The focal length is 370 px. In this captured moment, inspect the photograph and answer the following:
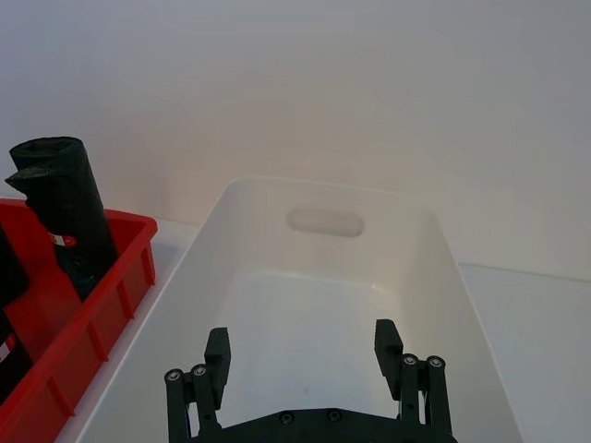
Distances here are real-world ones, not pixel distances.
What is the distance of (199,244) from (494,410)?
214mm

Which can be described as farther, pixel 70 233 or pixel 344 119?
pixel 344 119

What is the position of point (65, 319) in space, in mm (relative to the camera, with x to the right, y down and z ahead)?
(-214, 91, 337)

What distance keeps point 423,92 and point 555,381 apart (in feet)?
0.933

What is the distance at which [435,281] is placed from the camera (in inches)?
11.56

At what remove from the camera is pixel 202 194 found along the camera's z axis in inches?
17.54

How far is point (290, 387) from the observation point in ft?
0.972

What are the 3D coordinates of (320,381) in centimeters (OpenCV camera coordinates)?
(2.2, 13.3, 30.3)

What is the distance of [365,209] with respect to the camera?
35.0 centimetres

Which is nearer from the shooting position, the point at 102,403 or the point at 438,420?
the point at 438,420

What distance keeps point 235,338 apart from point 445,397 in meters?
0.228

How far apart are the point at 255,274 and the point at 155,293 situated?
104 mm

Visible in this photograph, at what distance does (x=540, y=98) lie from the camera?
0.325 metres

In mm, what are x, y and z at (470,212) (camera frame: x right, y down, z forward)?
(196, -10, 403)

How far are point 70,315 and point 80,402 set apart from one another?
0.314 feet

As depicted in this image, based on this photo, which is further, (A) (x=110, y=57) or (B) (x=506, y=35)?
(A) (x=110, y=57)

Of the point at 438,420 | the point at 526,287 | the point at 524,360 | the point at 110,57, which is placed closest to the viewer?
the point at 438,420

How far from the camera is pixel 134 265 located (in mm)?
338

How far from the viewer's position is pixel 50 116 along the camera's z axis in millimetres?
412

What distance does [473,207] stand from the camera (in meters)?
0.399

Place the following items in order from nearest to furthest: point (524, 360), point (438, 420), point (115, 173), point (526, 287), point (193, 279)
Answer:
1. point (438, 420)
2. point (193, 279)
3. point (524, 360)
4. point (526, 287)
5. point (115, 173)

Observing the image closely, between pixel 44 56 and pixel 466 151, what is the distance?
443 millimetres

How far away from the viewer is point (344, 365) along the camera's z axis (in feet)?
1.036
